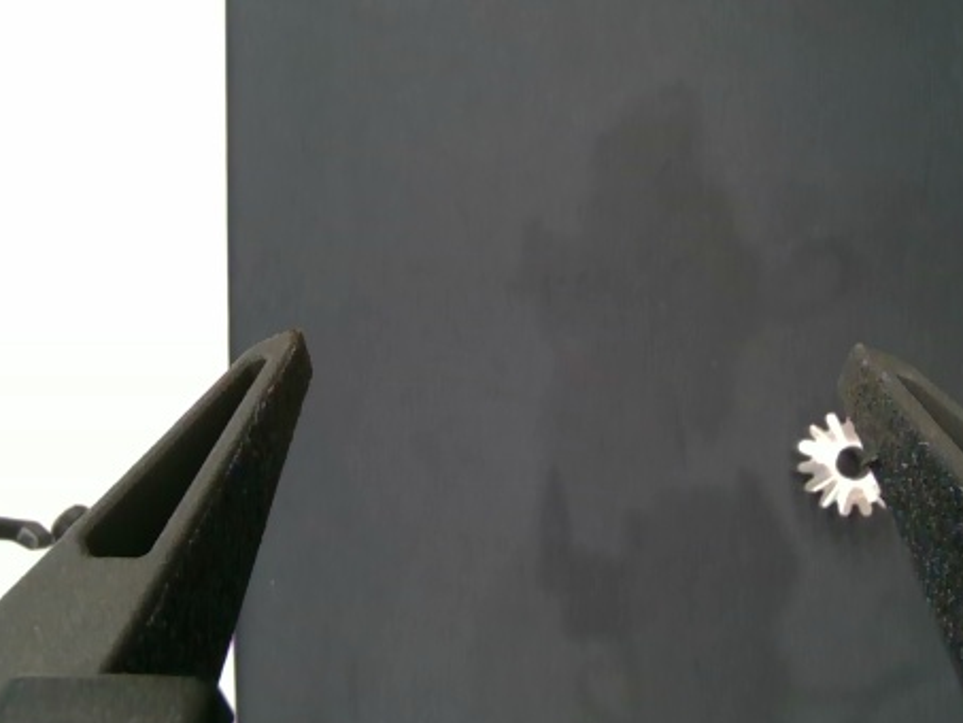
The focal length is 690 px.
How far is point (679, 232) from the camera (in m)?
0.390
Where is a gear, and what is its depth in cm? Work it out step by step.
Pixel: (851, 492)
Edges: (816, 426), (852, 510)
Size in the image = sqrt((852 - 816)^2 + (510 - 426)^2) = 91 px
Real size: about 4.3 cm
Distance from the camera = focal length * real size / size in the image = 690 * 4.3 / 91 = 32.6 cm
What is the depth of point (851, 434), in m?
0.338
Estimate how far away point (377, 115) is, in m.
0.446
